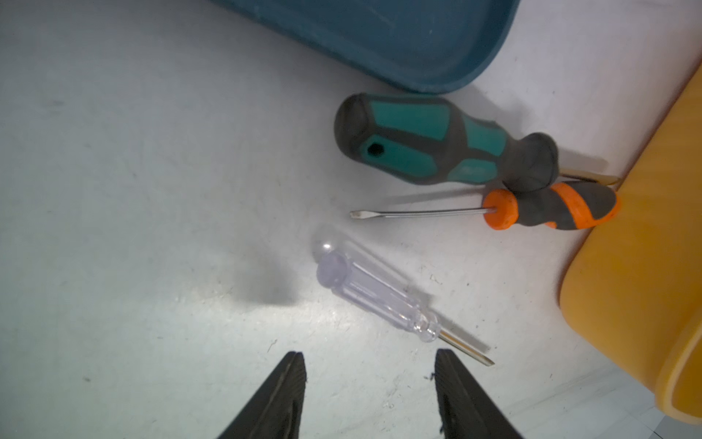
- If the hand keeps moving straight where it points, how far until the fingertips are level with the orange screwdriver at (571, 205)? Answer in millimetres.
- 51 mm
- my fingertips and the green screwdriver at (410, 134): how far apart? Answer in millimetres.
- 79 mm
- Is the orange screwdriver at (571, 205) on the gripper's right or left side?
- right
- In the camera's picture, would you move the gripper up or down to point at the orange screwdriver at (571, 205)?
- up
